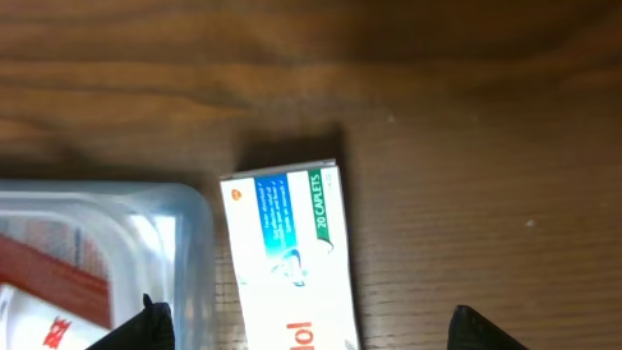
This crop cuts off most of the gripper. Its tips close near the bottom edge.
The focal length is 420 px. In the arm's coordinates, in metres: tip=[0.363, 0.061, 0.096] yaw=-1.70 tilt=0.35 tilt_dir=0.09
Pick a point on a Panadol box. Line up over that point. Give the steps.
Panadol box: pixel (284, 199)
Where the gripper would land: (326, 250)
Error right in the picture: about -0.018 m
Error up in the picture: about 0.022 m
Picture right, in the arm's axes = (cos(yaw), sin(yaw)) = (cos(-1.70), sin(-1.70)) = (-0.129, -0.992)
Picture up, in the arm's axes = (-sin(yaw), cos(yaw)) = (0.992, -0.129)
Move = error right * picture right + error up * picture up = -0.018 * (-0.129, -0.992) + 0.022 * (0.992, -0.129) = (0.024, 0.015) m
Goal = tip + move = (0.363, 0.061) + (0.024, 0.015) = (0.387, 0.076) m
Distance to move = sqrt(0.024^2 + 0.015^2) = 0.028 m
Lined up already (within 0.02 m)? 0.028 >= 0.02, so no
